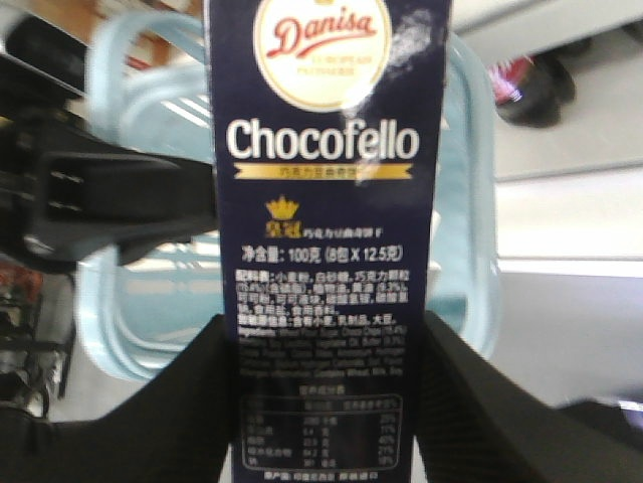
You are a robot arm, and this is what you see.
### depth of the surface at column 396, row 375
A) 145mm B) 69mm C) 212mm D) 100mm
D

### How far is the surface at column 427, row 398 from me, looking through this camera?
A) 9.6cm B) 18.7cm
A

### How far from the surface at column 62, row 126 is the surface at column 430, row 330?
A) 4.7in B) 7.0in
B

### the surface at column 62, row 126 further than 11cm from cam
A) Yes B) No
A

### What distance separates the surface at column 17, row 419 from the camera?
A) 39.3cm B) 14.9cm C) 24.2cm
A

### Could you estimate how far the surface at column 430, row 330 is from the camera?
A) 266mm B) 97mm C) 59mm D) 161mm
B

